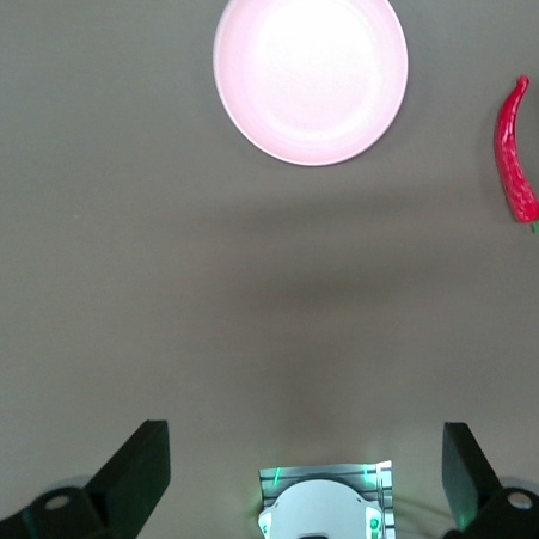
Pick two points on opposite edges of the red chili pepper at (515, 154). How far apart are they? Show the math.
Actual size ≈ 14.0 cm
Opposite edges: (510, 95), (522, 221)
Size in the image = √((522 - 510)² + (221 - 95)²) = 127 px
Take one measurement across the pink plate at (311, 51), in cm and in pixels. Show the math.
Actual size ≈ 19.6 cm
Opposite edges: (214, 65), (406, 65)
Size in the image = 406 - 214 = 192 px
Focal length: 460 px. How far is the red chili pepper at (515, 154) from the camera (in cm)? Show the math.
Depth = focal length · actual size / size in the image = 460 · 14.0 / 127 = 50.7 cm
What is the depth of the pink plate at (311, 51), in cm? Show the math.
Depth = focal length · actual size / size in the image = 460 · 19.6 / 192 = 47.0 cm
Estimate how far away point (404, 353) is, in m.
0.60
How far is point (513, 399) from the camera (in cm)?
62.6
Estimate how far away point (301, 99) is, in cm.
49.1
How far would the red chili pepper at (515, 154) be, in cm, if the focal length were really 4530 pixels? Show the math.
Depth = focal length · actual size / size in the image = 4530 · 14.0 / 127 = 499.4 cm
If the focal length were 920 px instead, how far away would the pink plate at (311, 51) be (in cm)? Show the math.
Depth = focal length · actual size / size in the image = 920 · 19.6 / 192 = 93.9 cm
